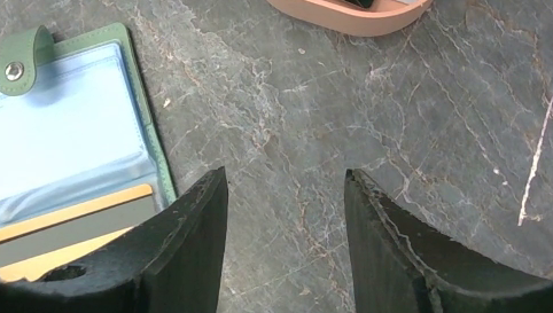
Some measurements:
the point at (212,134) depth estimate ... 25.6 centimeters.
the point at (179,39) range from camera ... 26.0 centimeters.
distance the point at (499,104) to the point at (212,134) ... 14.6 centimeters.
